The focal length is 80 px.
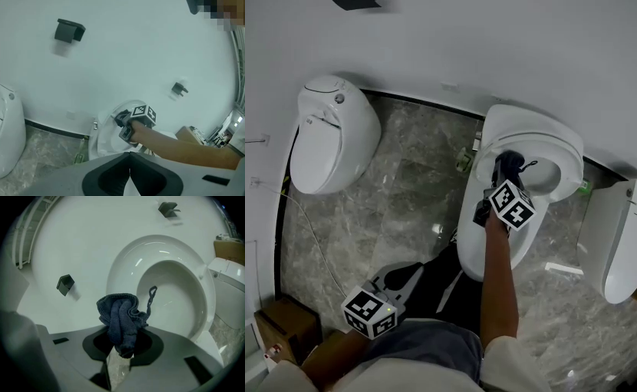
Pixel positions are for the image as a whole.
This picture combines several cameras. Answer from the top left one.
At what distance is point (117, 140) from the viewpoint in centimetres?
53.9

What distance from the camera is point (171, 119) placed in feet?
3.657

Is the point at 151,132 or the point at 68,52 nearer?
the point at 151,132

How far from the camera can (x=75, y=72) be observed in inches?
24.31

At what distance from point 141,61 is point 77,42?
0.506 meters

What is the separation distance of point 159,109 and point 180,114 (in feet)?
1.599

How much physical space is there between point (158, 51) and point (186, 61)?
0.367m

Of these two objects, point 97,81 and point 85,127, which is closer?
point 97,81

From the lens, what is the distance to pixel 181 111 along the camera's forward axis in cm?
107.6

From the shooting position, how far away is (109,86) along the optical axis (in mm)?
726

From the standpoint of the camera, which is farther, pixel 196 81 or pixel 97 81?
pixel 196 81

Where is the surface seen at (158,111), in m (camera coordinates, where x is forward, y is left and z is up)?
(0.980, -0.448, -0.165)

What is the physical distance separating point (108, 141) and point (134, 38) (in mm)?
787

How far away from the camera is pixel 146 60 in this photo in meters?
0.685

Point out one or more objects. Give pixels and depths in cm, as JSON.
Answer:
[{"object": "seat", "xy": [103, 137], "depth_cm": 49.2}]

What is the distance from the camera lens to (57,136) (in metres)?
0.792

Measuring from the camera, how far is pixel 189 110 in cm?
111.8

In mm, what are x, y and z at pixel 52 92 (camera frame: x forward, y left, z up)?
(633, 626, 69)
